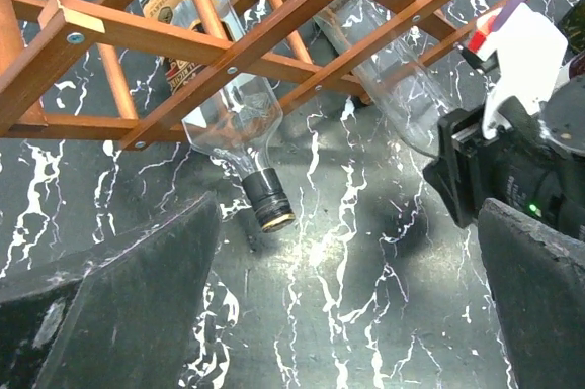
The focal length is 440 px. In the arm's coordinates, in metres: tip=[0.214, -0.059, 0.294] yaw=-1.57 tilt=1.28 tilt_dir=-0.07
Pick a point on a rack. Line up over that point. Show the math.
Rack: at (1, 113)
Spot straight below the gripper: (282, 284)
Error right in the picture ≈ -0.173 m
Error up in the picture ≈ 0.070 m
Picture right, in the arm's axes = (cos(yaw), sin(yaw)) = (cos(-1.57), sin(-1.57)) = (0.001, -1.000)
Picture up, in the arm's axes = (-sin(yaw), cos(yaw)) = (1.000, 0.001)
Move = error right × picture right + error up × picture up = -0.173 × (0.001, -1.000) + 0.070 × (1.000, 0.001) = (0.070, 0.173) m
Target = tip + move = (0.214, -0.059) + (0.070, 0.173) = (0.284, 0.114) m
Length of the move = √(0.070² + 0.173²) = 0.187 m
Lined up to begin with (within 0.02 m)? 0.187 ≥ 0.02, so no
